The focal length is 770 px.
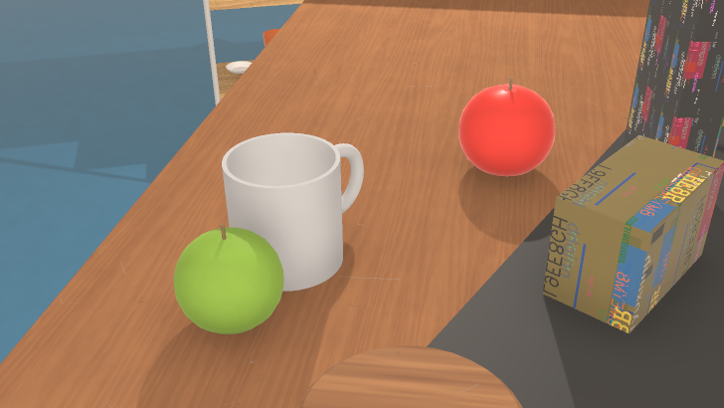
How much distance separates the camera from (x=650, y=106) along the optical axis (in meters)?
0.63

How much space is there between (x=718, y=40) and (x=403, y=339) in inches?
12.30

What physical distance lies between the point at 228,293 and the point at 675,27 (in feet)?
1.27

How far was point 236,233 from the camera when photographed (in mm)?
476

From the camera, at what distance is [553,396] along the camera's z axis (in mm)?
438

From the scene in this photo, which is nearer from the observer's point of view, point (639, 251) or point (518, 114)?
point (639, 251)

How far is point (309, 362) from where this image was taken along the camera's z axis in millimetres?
466

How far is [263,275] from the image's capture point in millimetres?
462

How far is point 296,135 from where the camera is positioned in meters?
0.55

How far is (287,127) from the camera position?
0.75m

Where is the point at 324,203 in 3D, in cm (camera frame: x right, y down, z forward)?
(-2.5, 0.0, 50.6)

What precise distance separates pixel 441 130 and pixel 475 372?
51.0 centimetres

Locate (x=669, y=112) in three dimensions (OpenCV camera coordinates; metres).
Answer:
(0.237, -0.070, 0.593)

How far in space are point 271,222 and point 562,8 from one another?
71.8cm

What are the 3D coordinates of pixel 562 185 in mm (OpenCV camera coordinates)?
(168, -15, 646)

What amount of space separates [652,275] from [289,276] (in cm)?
23.3

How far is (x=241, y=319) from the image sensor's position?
462 mm

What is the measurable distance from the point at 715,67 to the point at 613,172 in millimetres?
135

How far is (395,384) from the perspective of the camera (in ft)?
0.79
